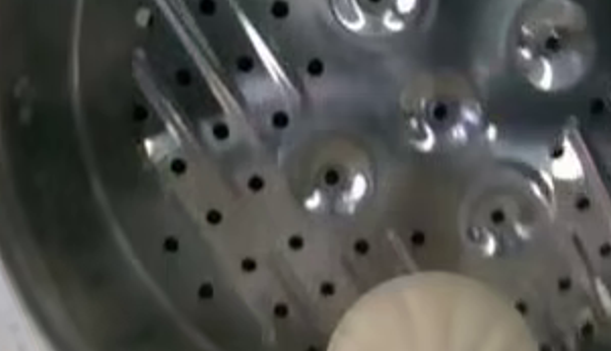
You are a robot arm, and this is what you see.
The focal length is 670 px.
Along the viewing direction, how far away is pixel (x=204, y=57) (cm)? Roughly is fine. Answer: The camera is 26 cm from pixel (x=204, y=57).
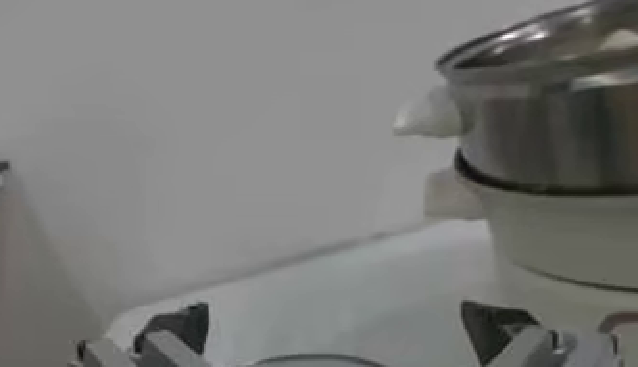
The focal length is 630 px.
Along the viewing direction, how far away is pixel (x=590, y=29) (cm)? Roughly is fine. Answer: The camera is 51 cm from pixel (x=590, y=29).
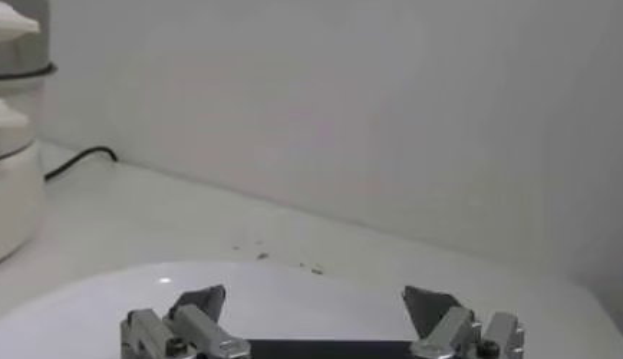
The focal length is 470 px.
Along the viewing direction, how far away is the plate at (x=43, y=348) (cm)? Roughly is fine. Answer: The camera is 26 cm from the plate at (x=43, y=348).
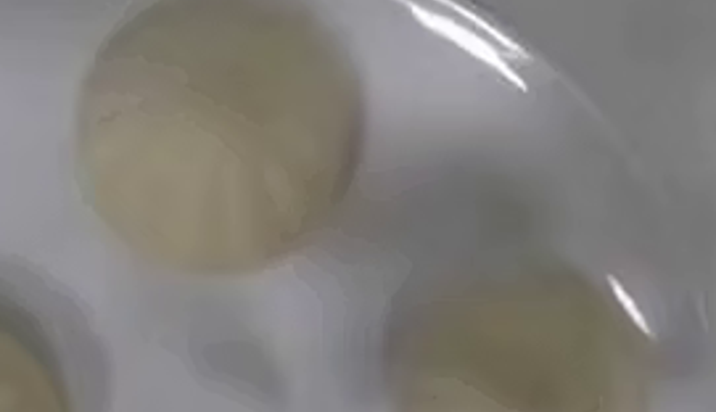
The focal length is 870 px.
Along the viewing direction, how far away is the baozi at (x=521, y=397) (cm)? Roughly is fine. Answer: The camera is 27 cm from the baozi at (x=521, y=397).
